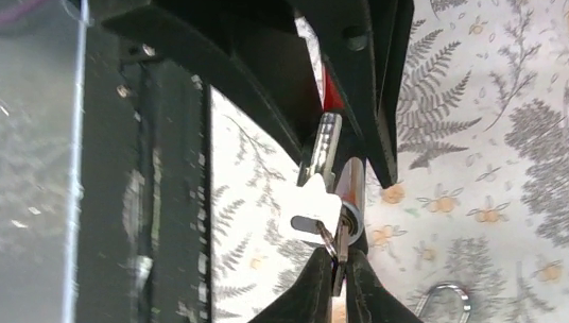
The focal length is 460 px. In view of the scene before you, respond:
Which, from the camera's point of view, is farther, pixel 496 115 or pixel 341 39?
pixel 496 115

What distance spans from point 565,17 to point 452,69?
0.10m

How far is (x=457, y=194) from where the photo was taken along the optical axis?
0.35 meters

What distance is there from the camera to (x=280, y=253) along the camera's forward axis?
1.239 feet

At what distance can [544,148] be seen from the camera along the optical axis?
13.57 inches

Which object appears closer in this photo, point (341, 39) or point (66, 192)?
point (341, 39)

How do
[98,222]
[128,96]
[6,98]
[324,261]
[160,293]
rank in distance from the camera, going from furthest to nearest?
1. [6,98]
2. [128,96]
3. [98,222]
4. [160,293]
5. [324,261]

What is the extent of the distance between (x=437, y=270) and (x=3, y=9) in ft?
1.68

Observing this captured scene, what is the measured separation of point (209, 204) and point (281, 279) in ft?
0.30

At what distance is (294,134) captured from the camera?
0.18 metres

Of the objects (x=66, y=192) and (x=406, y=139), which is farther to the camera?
(x=66, y=192)

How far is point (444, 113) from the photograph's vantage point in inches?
14.77

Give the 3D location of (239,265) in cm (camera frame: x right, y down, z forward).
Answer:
(-3.7, 8.7, 38.4)

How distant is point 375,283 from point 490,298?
26.7cm

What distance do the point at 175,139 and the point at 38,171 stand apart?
0.14 m

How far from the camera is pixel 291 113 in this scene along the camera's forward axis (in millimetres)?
180

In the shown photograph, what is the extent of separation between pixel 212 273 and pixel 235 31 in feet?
0.90

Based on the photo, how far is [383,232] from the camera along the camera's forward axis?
1.181ft

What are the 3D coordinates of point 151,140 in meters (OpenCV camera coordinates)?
(-0.119, -0.018, 0.439)

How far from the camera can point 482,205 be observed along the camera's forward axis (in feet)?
1.13

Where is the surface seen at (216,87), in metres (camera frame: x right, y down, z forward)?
(-0.023, -0.025, 0.167)

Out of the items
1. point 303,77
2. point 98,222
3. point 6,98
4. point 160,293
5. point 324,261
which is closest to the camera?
point 324,261

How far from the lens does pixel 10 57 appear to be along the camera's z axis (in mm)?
511
